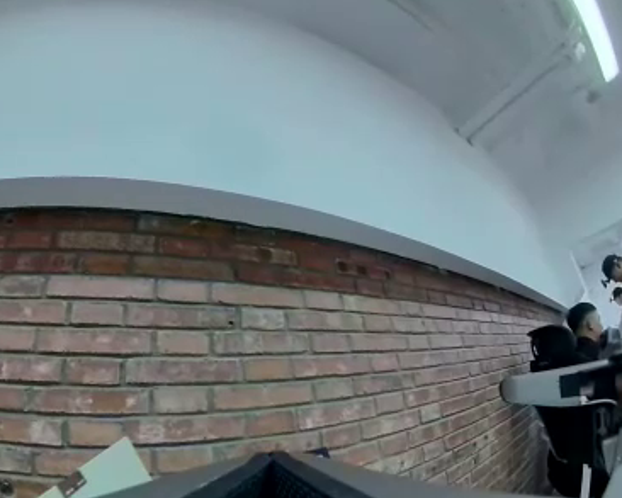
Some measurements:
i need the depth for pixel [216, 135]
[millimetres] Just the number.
602
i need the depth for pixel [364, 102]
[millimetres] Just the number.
1216
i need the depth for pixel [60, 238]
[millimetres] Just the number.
420
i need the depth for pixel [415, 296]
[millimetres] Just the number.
896
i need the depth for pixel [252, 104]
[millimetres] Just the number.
749
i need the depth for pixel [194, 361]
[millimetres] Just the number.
438
